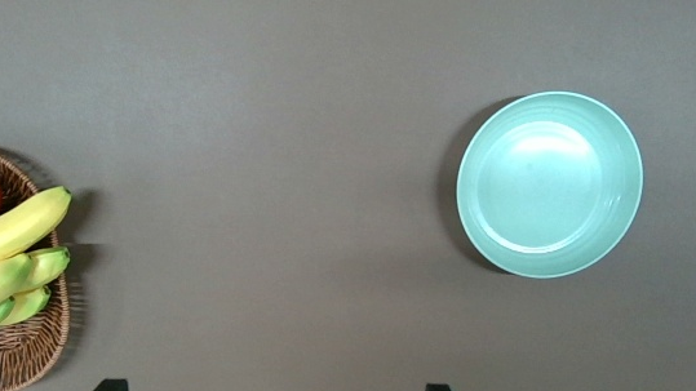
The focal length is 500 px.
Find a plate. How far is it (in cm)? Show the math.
Position in the image: (550, 185)
Opposite edges: (456, 185), (643, 185)
Apparent size = 643 - 456 = 187 px
Real size: about 19.8 cm
Distance from the camera = focal length * real size / apparent size = 500 * 19.8 / 187 = 52.9 cm
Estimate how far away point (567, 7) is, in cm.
52.0
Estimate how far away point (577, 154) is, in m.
0.541
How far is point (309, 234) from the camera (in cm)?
55.8
